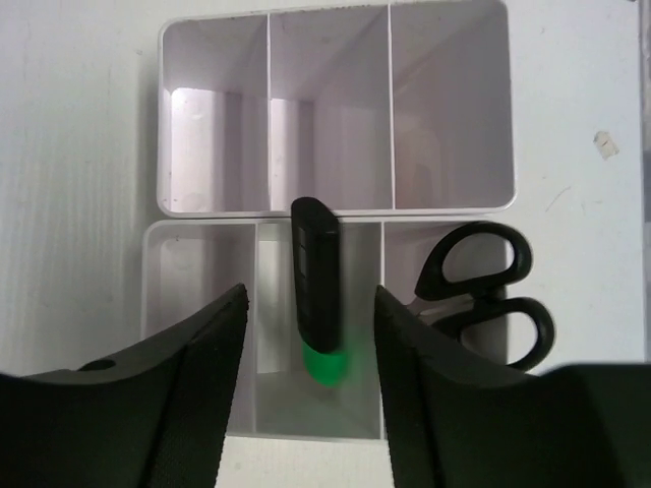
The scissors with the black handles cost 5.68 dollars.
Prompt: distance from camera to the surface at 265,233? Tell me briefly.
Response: 19.4cm.

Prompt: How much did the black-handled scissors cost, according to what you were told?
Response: 5.68 dollars

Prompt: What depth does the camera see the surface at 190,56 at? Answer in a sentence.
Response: The surface at 190,56 sits about 21.1cm away.

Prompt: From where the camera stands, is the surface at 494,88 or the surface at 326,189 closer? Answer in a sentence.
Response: I'd say the surface at 494,88.

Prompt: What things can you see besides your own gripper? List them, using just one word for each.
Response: Trays, scissors, stick

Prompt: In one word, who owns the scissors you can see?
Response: Unknown

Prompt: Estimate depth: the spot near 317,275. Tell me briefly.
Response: Close to 15.6cm.

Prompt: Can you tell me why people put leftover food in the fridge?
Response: The cold slows the growth of germs, so the food stays safe to eat for longer.

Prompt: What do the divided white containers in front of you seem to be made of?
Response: Probably plastic

